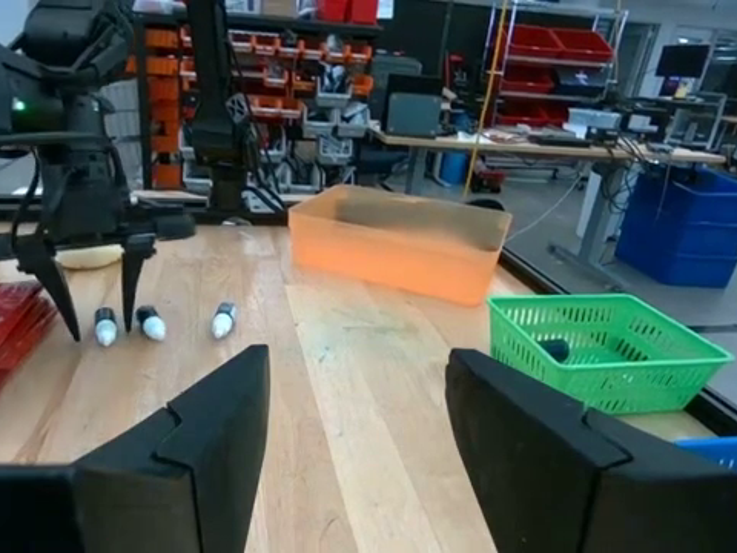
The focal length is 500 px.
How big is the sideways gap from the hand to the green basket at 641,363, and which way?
Roughly 23.0 centimeters right.
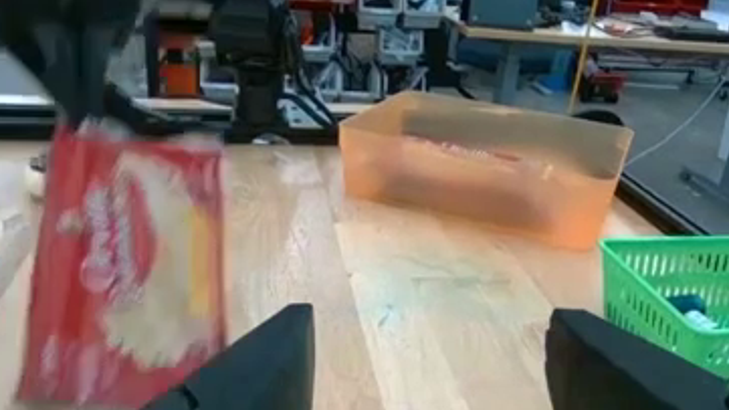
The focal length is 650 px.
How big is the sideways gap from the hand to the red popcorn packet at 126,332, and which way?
Roughly 13.2 centimeters left.
